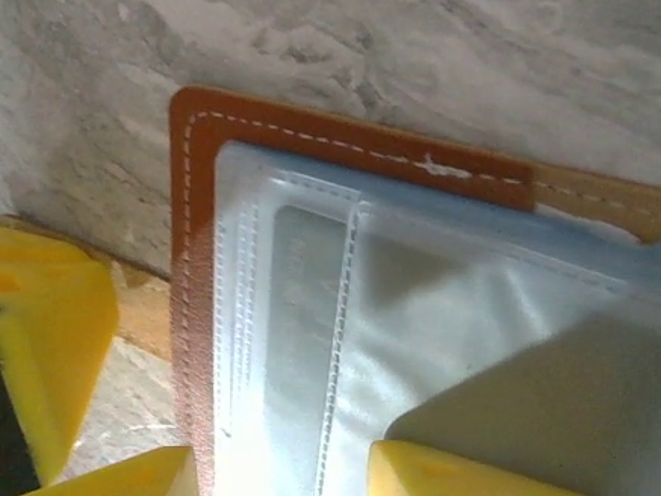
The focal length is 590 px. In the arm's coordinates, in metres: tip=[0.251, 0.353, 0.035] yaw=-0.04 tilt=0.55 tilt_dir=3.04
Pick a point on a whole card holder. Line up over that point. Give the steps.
Whole card holder: at (194, 262)
Spot straight below the gripper: (315, 435)
Offset right in the picture ≈ -0.027 m
Offset up in the picture ≈ 0.025 m
Picture right, in the arm's axes = (cos(yaw), sin(yaw)) = (cos(-0.04), sin(-0.04)) = (0.999, -0.040)
Picture up, in the arm's axes = (-sin(yaw), cos(yaw)) = (0.040, 0.999)
Move = offset right × picture right + offset up × picture up = -0.027 × (0.999, -0.040) + 0.025 × (0.040, 0.999) = (-0.026, 0.026) m
New position = tip + move = (0.251, 0.353) + (-0.026, 0.026) = (0.225, 0.379) m
Length of the move = √((-0.026)² + 0.026²) = 0.037 m
Lined up before moving (within 0.02 m)? 0.037 ≥ 0.02, so no
